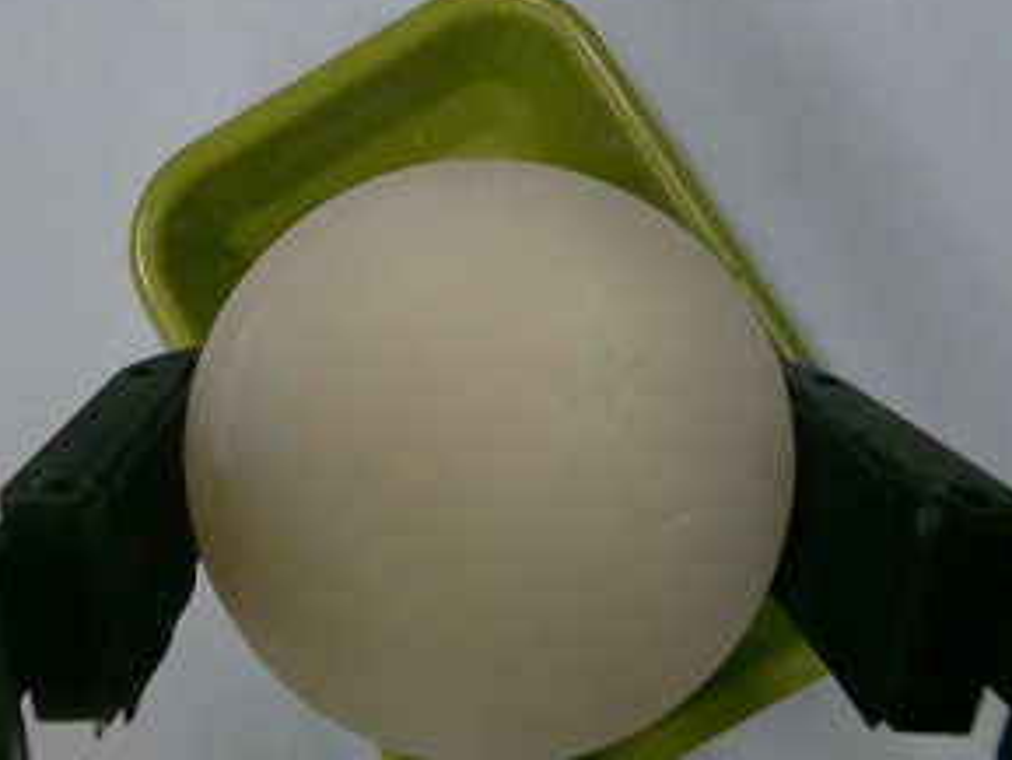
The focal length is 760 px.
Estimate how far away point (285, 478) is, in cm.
7.5
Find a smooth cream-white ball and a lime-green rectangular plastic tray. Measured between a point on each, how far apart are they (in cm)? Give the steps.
Smooth cream-white ball: at (491, 429), depth ≈ 7.2 cm
Lime-green rectangular plastic tray: at (484, 82), depth ≈ 14.8 cm
Difference in the image plane ≈ 5.9 cm
Depth difference = 14.8 - 7.2 = 7.6 cm
Distance = √(difference in the image plane² + depth difference²) = √(5.9² + 7.6²) = 9.6 cm
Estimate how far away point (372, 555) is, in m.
0.075
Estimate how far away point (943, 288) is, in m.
0.154
